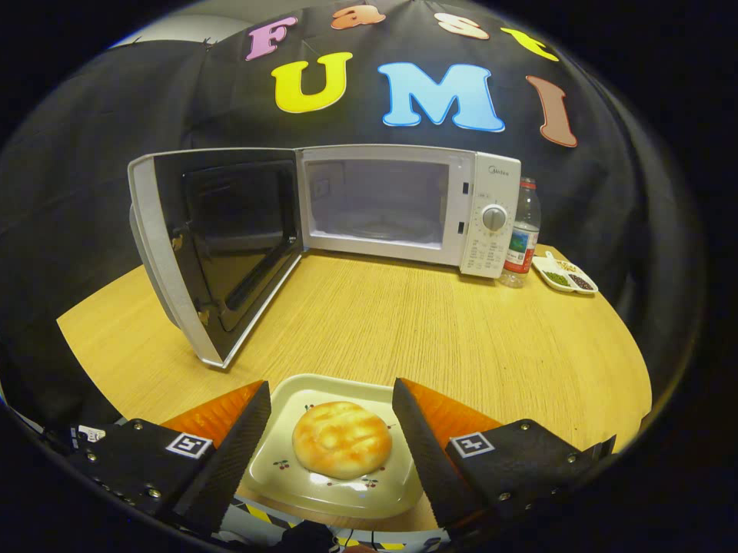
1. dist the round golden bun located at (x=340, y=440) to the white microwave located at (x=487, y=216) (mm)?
I'd say 378 millimeters.
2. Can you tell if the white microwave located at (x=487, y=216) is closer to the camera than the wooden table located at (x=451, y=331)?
No
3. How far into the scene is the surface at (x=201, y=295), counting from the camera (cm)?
Estimated at 18.2 centimeters.
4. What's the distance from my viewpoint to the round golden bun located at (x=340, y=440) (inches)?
Roughly 5.2 inches.
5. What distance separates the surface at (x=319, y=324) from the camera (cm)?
Looks like 30.8 centimeters.
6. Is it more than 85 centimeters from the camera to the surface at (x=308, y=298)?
No
